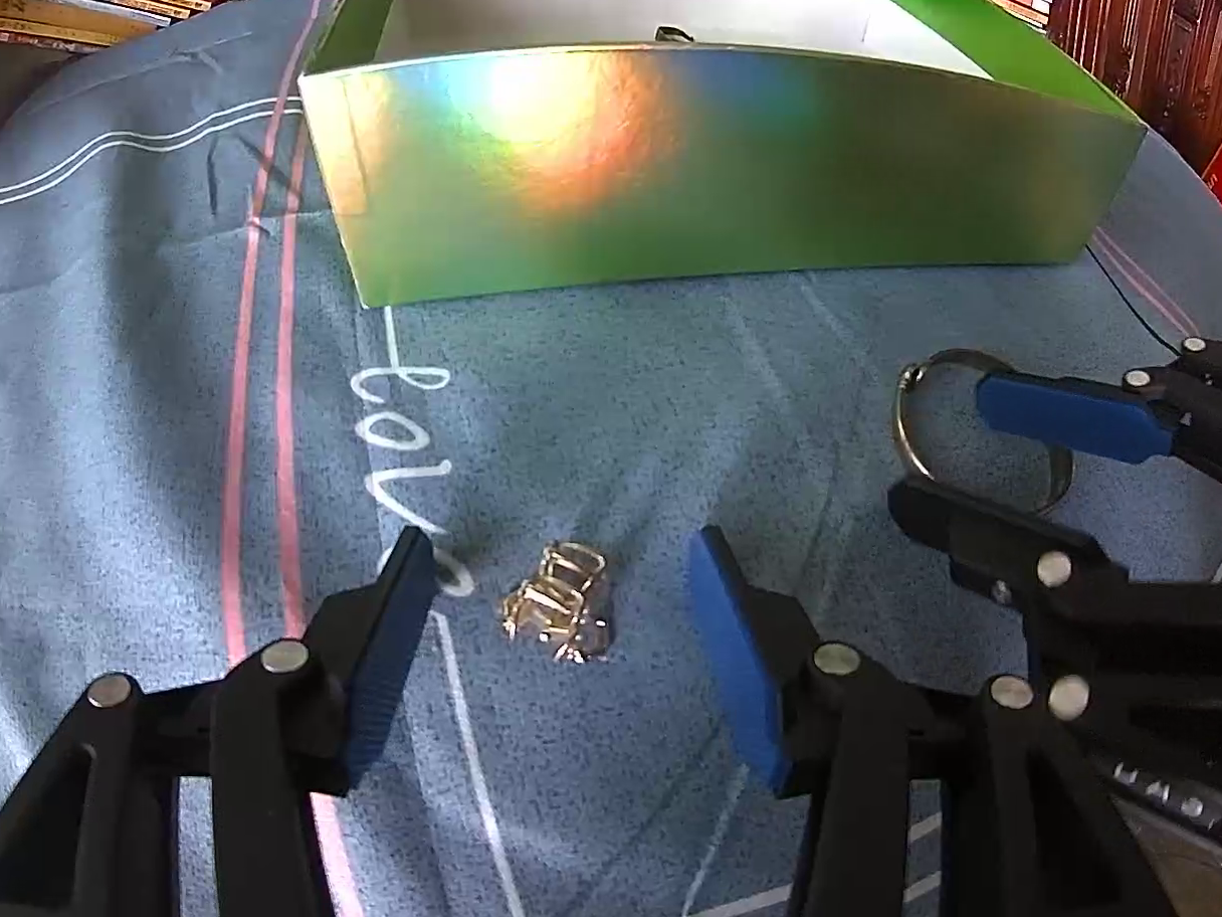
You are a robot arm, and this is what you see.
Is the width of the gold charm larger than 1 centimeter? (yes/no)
yes

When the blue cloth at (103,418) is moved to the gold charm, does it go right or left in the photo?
right

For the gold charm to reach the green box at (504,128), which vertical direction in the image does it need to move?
up

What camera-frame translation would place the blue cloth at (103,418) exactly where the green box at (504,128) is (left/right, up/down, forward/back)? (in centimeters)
12.1 centimeters right, then 6.6 centimeters up, then 1.7 centimeters back

